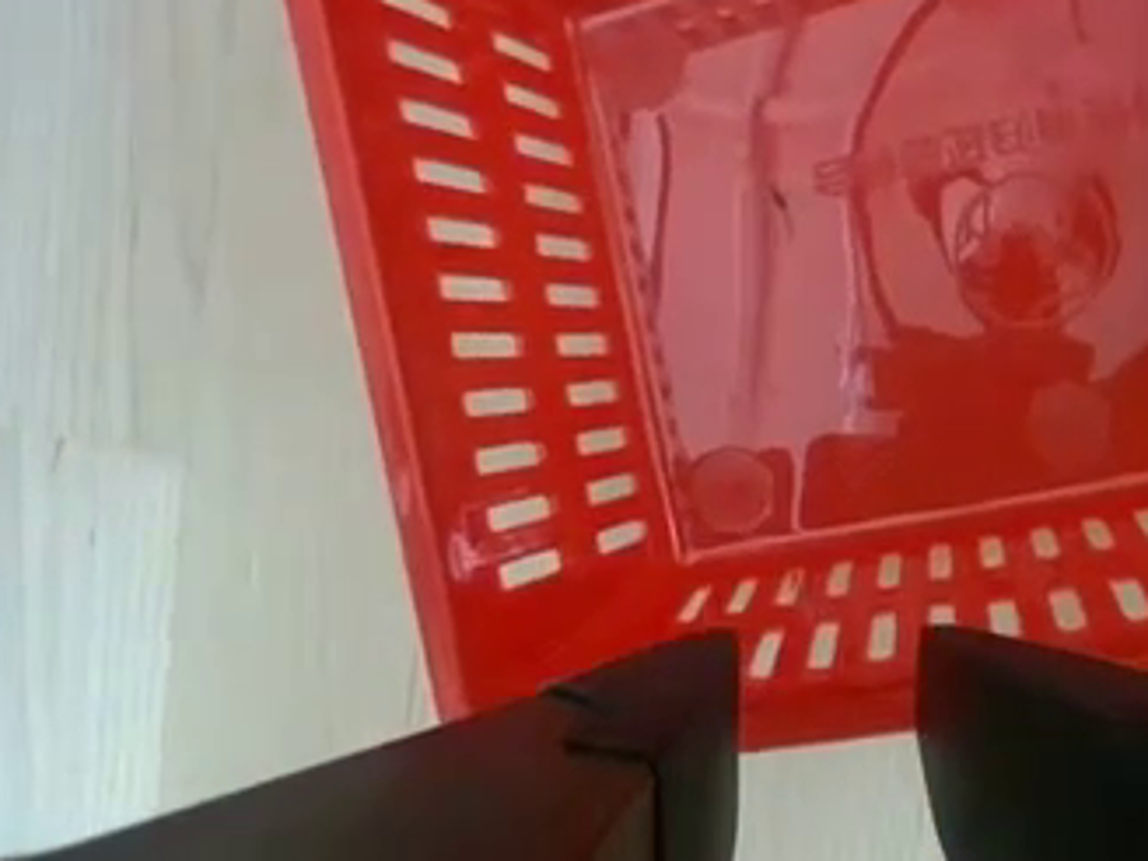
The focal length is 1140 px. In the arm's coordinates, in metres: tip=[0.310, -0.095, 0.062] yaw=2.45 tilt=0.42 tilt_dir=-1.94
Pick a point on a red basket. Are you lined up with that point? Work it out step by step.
Red basket: pixel (1111, 253)
Spot straight below the gripper: (827, 679)
Offset right in the image ≈ 0.040 m
Offset up in the image ≈ 0.058 m
Image right, in the arm's axes = (cos(yaw), sin(yaw)) = (cos(2.45), sin(2.45)) = (-0.770, 0.638)
Image up, in the arm's axes = (-sin(yaw), cos(yaw)) = (-0.638, -0.770)
Move = offset right × image right + offset up × image up = 0.040 × (-0.770, 0.638) + 0.058 × (-0.638, -0.770) = (-0.068, -0.019) m
Target = tip + move = (0.310, -0.095) + (-0.068, -0.019) = (0.242, -0.114) m
Length of the move = √((-0.068)² + (-0.019)²) = 0.071 m
Lined up (within 0.02 m)? 0.071 ≥ 0.02, so no
